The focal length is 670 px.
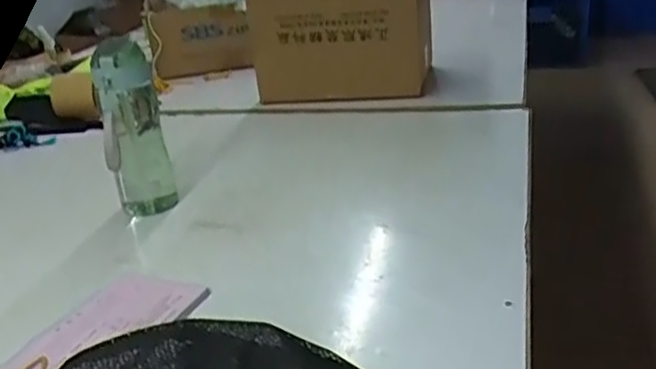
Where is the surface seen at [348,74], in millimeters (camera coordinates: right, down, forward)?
(35, -184, 1112)

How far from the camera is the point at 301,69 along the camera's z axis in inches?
44.70

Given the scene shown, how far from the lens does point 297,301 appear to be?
2.113 feet

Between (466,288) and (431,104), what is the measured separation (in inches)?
18.34

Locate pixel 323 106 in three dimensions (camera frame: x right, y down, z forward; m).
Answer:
(-0.007, -0.135, 1.155)

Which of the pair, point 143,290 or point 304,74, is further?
point 304,74

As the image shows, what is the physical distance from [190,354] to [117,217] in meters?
0.36

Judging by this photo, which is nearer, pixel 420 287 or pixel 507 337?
pixel 507 337

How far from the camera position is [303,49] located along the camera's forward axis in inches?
43.06

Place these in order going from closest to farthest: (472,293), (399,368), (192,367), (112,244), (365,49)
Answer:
(192,367) → (399,368) → (472,293) → (112,244) → (365,49)

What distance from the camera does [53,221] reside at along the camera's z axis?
81.4cm

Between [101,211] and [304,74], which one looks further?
[304,74]

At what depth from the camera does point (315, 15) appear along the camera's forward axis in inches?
40.71

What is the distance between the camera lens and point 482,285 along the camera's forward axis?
63.0cm

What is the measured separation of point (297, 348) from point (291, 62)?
0.70 metres

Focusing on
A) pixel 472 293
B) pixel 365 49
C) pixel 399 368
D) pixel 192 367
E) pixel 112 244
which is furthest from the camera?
pixel 365 49

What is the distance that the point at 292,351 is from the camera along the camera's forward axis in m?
0.51

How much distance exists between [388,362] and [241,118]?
26.00 inches

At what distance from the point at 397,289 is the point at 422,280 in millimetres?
29

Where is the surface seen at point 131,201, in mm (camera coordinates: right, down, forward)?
(-240, 21, 814)

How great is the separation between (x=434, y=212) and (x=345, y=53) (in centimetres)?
29.4

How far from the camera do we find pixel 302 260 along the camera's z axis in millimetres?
670

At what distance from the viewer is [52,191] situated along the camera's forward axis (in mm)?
885
